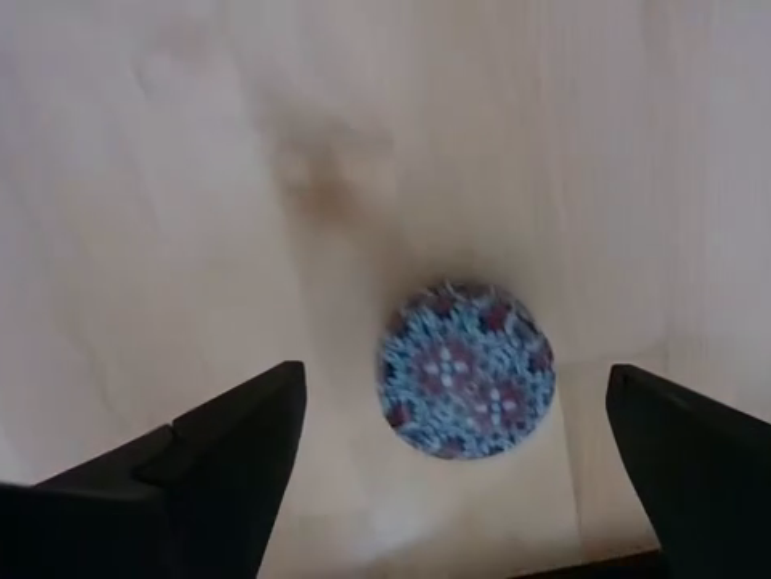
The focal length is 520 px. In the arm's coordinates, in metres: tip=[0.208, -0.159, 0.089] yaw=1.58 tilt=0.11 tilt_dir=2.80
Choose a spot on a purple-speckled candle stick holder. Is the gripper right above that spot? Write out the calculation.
Purple-speckled candle stick holder: at (461, 370)
Where the gripper would land: (430, 305)
Offset right in the image: about 0.010 m
Offset up in the image: about -0.020 m
Image right, in the arm's axes = (cos(yaw), sin(yaw)) = (cos(1.58), sin(1.58)) = (-0.009, 1.000)
Image up, in the arm's axes = (-sin(yaw), cos(yaw)) = (-1.000, -0.009)
Move = offset right * image right + offset up * image up = 0.010 * (-0.009, 1.000) + (-0.020) * (-1.000, -0.009) = (0.020, 0.010) m
Goal = tip + move = (0.208, -0.159) + (0.020, 0.010) = (0.228, -0.149) m
Distance to move = sqrt(0.020^2 + 0.010^2) = 0.022 m
Lined up (within 0.02 m)? 0.022 >= 0.02, so no
